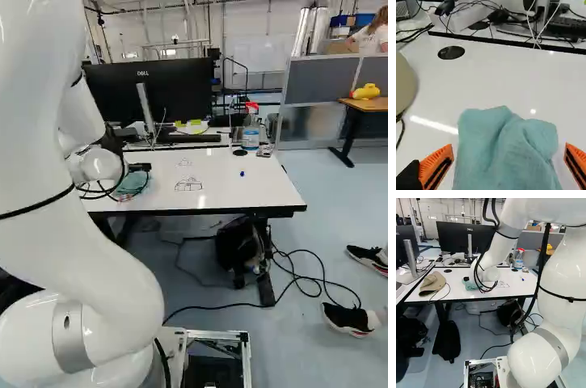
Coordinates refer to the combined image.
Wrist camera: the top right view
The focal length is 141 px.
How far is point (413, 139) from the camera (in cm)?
27.3
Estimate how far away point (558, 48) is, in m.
0.47
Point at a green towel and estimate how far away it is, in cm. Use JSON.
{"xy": [504, 172], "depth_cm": 18.2}
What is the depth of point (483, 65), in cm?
42.2
